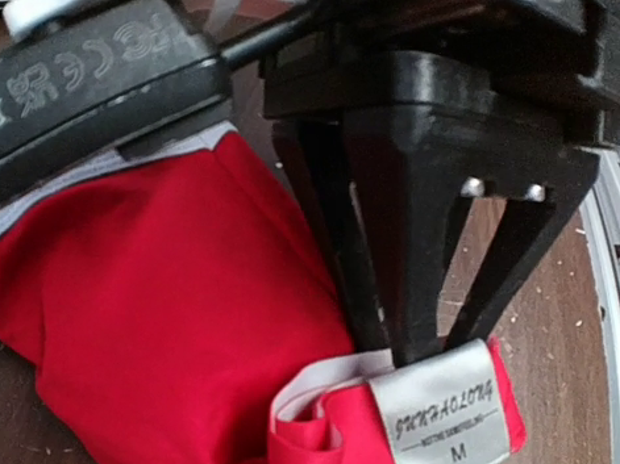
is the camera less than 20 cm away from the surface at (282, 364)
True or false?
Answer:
true
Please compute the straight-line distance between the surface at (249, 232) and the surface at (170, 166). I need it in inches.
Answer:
1.4 in
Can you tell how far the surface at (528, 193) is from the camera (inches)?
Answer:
3.5 in
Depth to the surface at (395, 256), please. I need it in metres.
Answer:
0.084 m
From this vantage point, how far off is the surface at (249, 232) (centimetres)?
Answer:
13.3 cm
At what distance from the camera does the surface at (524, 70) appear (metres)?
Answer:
0.068 m
